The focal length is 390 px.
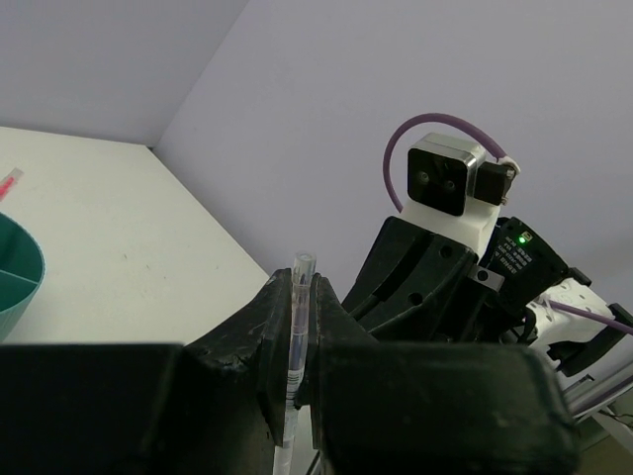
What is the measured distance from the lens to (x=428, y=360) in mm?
33

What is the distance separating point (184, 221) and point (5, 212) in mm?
310

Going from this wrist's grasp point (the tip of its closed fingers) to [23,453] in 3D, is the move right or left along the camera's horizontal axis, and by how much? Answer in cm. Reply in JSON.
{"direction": "left", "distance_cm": 1.6}

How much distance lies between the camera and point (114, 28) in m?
0.64

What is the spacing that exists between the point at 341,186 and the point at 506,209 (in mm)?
314

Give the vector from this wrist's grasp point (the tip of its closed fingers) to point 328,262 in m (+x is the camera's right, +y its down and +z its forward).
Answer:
(0.033, 0.030, 0.684)

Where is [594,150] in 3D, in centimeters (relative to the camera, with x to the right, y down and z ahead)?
(46.2, -15.0, 63.8)

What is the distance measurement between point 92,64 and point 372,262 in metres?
0.68

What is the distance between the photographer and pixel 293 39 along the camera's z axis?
794 millimetres

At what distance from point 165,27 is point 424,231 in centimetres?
70.9

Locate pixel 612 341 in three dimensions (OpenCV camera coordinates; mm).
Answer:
(355, 121, 460)

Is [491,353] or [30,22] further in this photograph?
[30,22]

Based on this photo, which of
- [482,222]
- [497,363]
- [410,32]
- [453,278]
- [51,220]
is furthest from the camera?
[410,32]

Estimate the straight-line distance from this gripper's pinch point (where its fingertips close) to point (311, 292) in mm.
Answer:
28

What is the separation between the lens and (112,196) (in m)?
0.67

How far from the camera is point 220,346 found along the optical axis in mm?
78

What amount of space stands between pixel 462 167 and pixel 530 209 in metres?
0.55

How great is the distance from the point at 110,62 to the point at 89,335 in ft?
1.65

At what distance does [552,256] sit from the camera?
0.26 metres

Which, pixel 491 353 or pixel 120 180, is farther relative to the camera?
pixel 120 180

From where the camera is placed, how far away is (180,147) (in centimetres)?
92.6

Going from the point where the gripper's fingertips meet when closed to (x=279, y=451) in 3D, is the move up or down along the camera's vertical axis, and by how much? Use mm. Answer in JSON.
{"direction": "down", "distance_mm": 34}

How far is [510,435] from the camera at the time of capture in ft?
0.10

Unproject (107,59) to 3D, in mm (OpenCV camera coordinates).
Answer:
(-367, -318, 674)

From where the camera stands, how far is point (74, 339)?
42.4cm

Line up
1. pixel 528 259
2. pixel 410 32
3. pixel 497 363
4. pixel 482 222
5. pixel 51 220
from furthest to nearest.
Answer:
pixel 410 32 > pixel 51 220 > pixel 528 259 > pixel 482 222 > pixel 497 363

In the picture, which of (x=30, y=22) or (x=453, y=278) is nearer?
(x=453, y=278)
